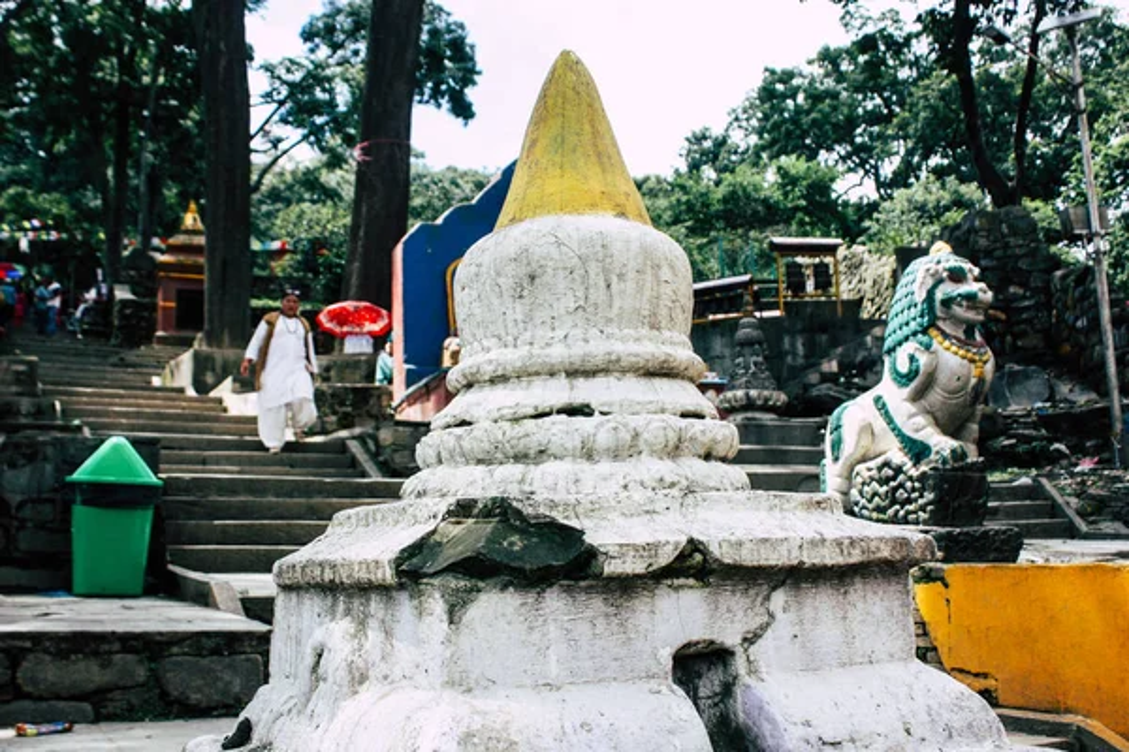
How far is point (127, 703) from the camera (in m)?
4.492
